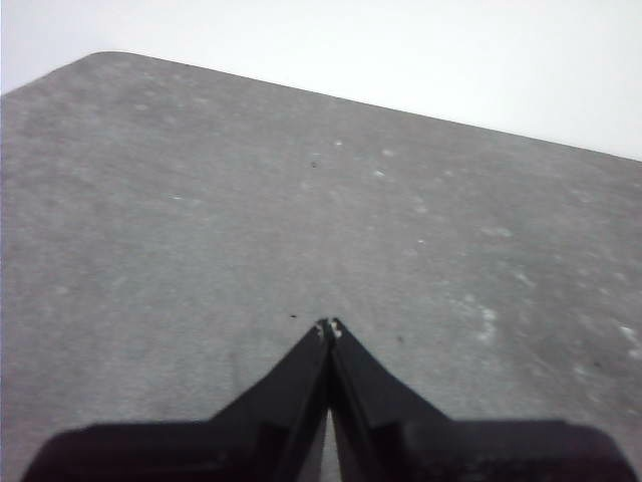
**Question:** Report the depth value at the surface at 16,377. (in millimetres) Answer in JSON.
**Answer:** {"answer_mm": 229}

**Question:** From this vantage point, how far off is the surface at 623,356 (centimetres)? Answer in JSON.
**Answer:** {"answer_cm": 33.8}

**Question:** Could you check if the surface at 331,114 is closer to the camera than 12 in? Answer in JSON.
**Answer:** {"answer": false}

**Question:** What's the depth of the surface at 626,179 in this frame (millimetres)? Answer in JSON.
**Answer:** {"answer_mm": 700}

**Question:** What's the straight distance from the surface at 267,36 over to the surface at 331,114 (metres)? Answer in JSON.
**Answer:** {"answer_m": 0.162}

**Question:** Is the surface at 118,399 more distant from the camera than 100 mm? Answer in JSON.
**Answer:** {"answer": true}

